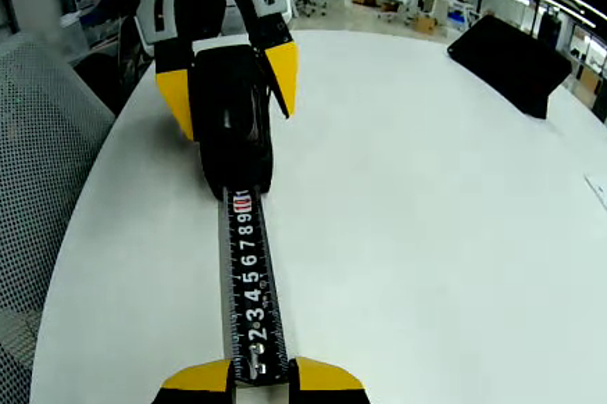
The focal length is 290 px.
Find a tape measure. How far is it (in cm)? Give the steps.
Position in the image: (254, 317)
Edge pixels: (229, 289), (273, 283)
Size in pixels = √((273 - 229)² + (289 - 283)²) = 44 px
Physical size ≈ 2.2 cm
Distance = focal length × physical size / size in pixels = 290 × 2.2 / 44 = 14.5 cm
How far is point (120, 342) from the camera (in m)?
0.136
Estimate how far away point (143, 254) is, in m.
0.174
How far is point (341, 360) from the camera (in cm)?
12.8
